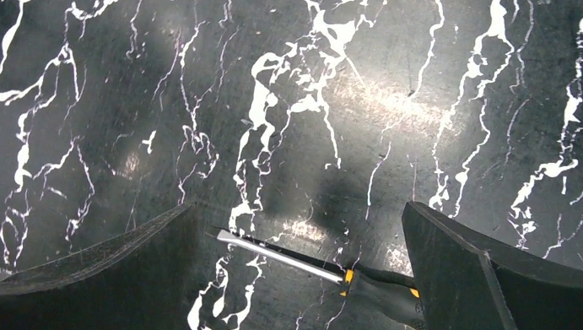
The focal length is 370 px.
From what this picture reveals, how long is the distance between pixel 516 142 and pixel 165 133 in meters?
0.235

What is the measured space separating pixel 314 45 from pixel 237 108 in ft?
0.220

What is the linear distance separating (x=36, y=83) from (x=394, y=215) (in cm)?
27.4

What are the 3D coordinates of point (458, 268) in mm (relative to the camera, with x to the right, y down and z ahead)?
(44, 27, 95)

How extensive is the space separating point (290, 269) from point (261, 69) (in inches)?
5.45

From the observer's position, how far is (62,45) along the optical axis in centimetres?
26.8

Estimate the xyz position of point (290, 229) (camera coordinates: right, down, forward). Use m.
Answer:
(0.000, 0.044, 0.252)

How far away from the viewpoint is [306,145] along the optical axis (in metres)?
0.247

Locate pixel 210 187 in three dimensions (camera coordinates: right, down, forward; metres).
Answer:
(-0.056, 0.016, 0.259)

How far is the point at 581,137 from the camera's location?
0.221 metres

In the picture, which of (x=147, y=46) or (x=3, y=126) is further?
(x=3, y=126)

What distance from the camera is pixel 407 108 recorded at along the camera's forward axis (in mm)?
236

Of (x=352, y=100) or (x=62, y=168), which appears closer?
(x=352, y=100)

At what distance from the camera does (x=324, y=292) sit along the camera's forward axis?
0.824 feet

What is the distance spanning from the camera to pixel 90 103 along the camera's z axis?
26.8cm

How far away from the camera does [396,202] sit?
24.0 centimetres

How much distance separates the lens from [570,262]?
0.226 meters

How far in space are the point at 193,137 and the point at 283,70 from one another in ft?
0.256

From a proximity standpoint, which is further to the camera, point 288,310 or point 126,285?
point 288,310

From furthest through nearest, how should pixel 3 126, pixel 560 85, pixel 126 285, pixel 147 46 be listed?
1. pixel 3 126
2. pixel 147 46
3. pixel 560 85
4. pixel 126 285

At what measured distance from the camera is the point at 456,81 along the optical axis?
23.0cm

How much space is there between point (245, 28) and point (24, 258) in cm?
24.0

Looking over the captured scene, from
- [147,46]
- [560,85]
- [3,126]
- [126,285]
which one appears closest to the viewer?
[126,285]
